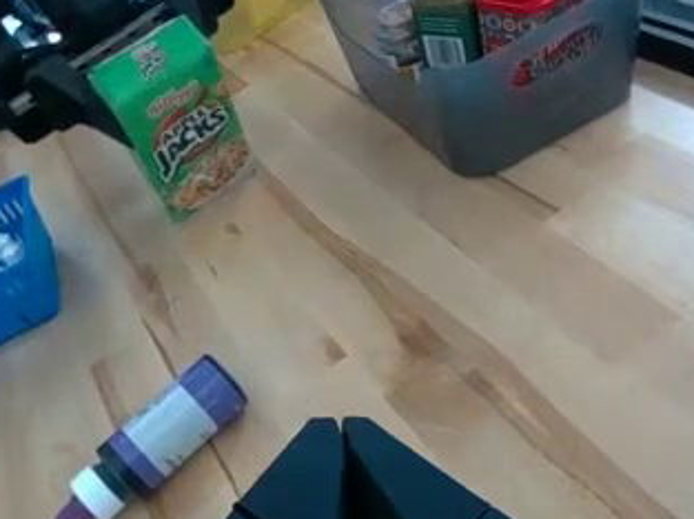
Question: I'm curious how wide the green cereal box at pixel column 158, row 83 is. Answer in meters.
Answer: 0.072 m

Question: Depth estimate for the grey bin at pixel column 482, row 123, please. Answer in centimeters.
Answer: 40.6 cm

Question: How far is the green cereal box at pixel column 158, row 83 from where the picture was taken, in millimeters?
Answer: 453 mm

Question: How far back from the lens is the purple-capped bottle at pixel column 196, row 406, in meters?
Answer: 0.361 m

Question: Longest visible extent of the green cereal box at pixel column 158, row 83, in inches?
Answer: 4.6 in

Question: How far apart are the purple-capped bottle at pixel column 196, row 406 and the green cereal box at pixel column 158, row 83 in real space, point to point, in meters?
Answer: 0.219 m

